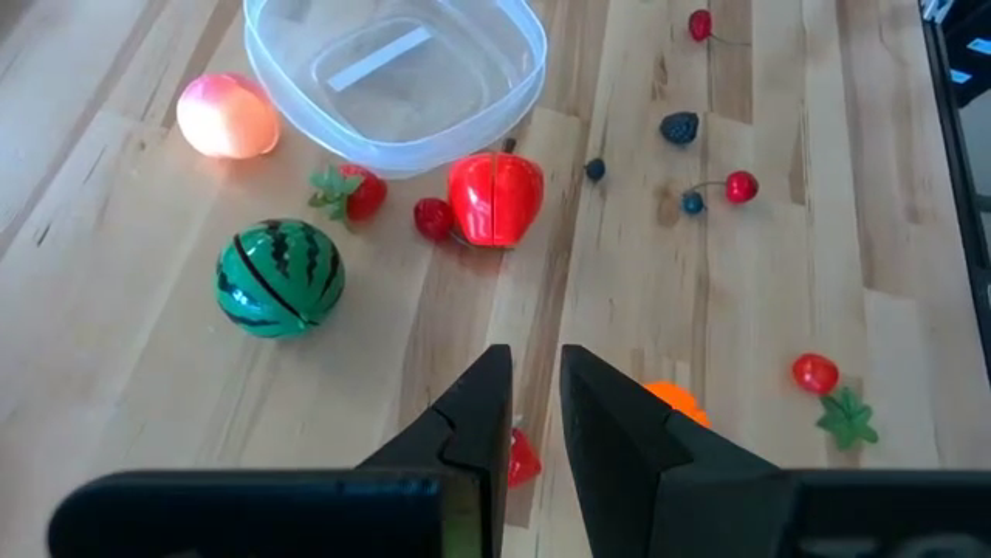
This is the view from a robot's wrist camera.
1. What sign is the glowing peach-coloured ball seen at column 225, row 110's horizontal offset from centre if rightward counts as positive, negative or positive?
negative
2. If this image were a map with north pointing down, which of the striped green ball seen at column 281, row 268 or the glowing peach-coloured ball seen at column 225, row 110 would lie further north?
the striped green ball
